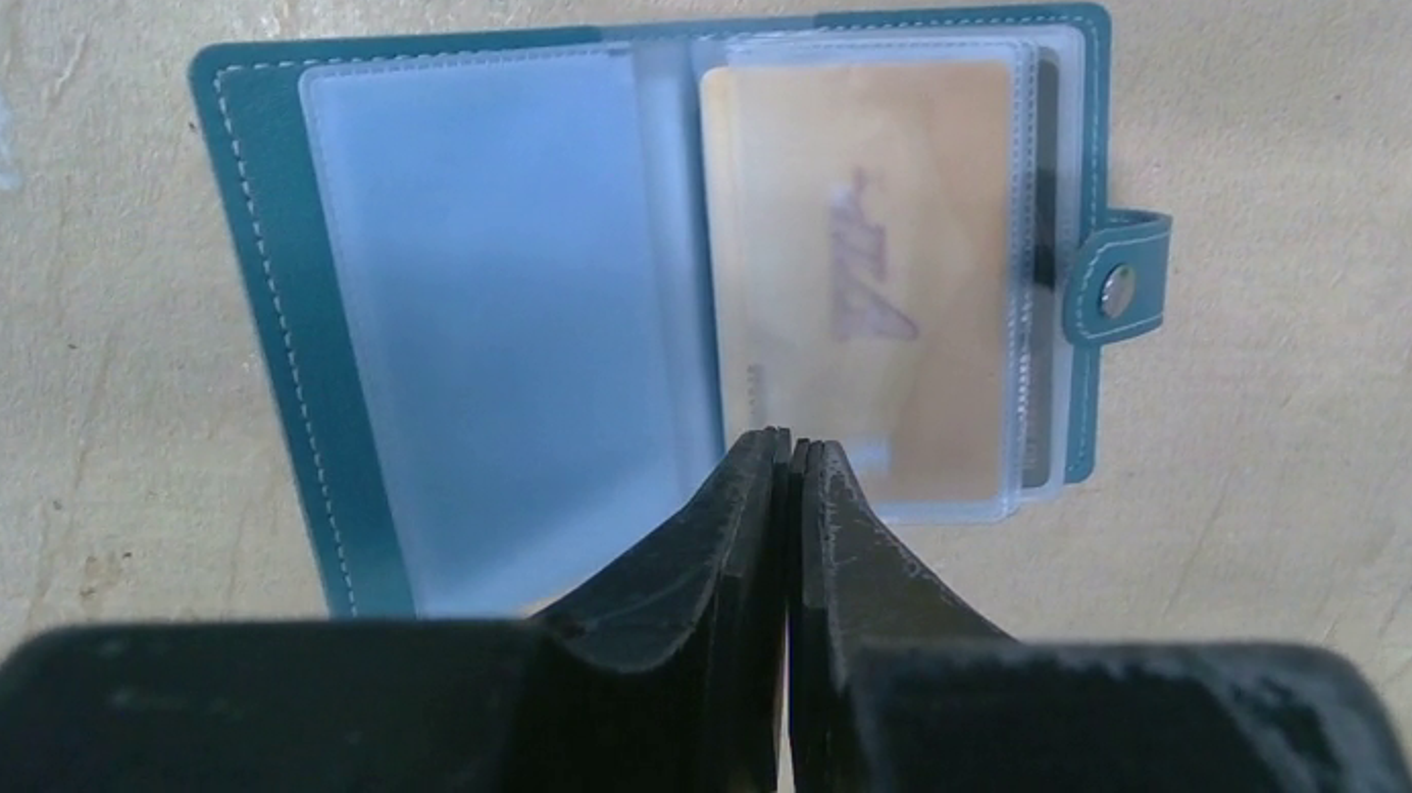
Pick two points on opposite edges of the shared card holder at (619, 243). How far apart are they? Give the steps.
Physical size: about 14.8 cm
Opposite edges: (260, 334), (1161, 289)
Size in pixels = sqrt((1161 - 260)^2 + (334 - 289)^2) = 902 px
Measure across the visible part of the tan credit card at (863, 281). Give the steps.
Physical size: about 5.5 cm
Opposite edges: (715, 281), (1006, 281)
Size in pixels = 1006 - 715 = 291 px
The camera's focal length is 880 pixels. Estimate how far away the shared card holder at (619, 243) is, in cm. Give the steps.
Distance = focal length * physical size / size in pixels = 880 * 14.8 / 902 = 14.4 cm
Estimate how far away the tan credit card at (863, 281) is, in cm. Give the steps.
Distance = focal length * physical size / size in pixels = 880 * 5.5 / 291 = 16.6 cm
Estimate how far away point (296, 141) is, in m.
0.122
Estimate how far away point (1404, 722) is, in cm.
25.3
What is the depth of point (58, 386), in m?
0.164
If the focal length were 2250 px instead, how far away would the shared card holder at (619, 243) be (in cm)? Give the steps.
Distance = focal length * physical size / size in pixels = 2250 * 14.8 / 902 = 36.9 cm
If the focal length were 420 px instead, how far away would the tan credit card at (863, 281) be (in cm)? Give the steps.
Distance = focal length * physical size / size in pixels = 420 * 5.5 / 291 = 7.9 cm
